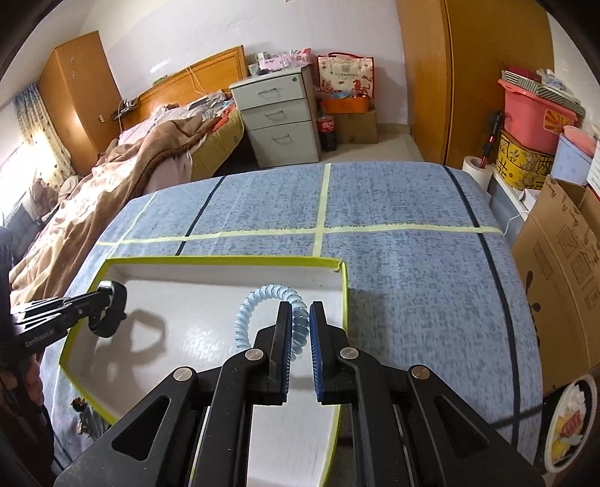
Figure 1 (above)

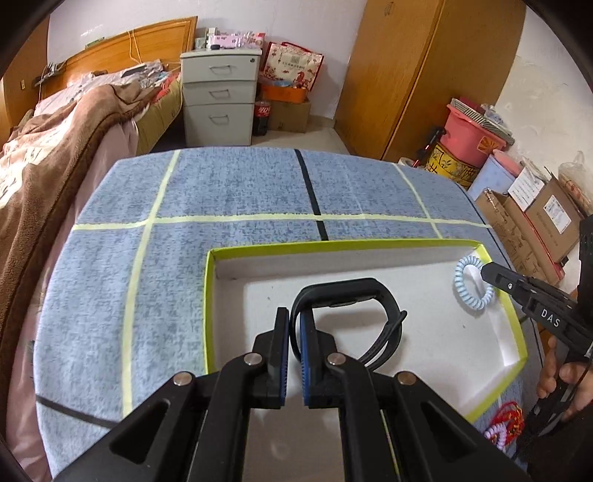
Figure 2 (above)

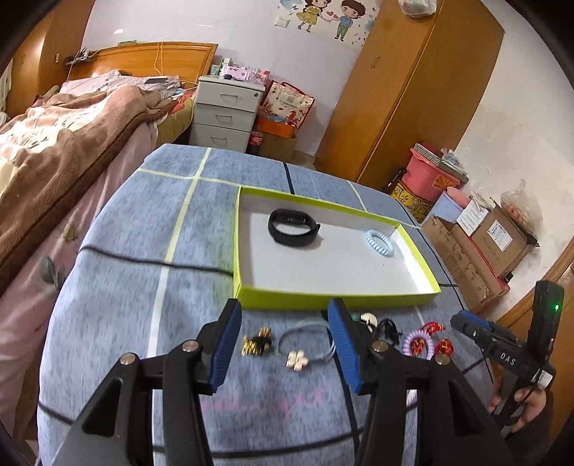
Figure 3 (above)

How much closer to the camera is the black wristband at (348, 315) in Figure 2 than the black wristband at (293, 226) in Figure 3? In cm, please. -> 13.6
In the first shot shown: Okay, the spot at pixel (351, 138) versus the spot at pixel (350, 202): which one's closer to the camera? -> spot at pixel (350, 202)
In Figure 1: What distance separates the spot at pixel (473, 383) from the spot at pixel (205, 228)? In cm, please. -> 28.8
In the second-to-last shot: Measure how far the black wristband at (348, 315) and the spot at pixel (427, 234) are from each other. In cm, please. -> 15.5
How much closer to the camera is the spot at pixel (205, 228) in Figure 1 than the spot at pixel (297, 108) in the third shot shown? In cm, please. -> 114.2
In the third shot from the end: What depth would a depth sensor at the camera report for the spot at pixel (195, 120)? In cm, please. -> 105.8
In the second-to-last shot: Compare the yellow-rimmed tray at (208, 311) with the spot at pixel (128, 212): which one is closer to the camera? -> yellow-rimmed tray at (208, 311)
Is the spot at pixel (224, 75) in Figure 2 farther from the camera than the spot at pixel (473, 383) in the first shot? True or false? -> true
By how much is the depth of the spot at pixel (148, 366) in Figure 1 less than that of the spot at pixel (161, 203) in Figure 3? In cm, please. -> 9.6
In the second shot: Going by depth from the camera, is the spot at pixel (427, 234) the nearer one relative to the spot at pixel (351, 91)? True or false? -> true
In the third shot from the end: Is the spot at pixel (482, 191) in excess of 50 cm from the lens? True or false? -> false
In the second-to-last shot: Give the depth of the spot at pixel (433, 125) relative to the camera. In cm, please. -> 78.2
